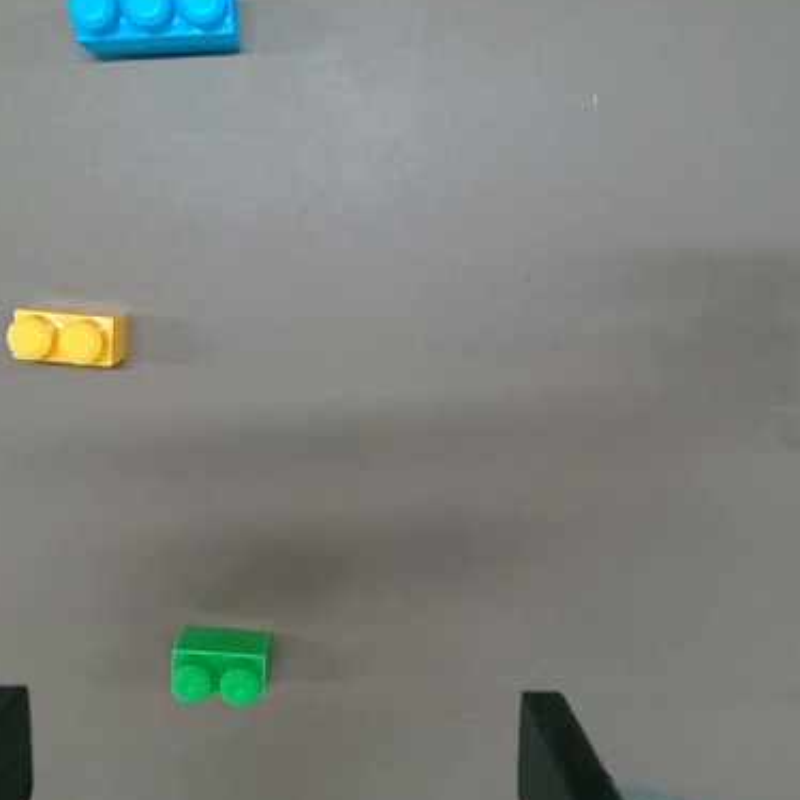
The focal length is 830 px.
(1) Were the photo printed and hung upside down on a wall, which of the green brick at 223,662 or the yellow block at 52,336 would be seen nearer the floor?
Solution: the yellow block
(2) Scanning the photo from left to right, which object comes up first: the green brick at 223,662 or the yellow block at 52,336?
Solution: the yellow block
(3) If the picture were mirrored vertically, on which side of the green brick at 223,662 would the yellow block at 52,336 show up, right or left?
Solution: left
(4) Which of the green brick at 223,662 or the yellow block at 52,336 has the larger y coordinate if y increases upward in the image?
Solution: the yellow block
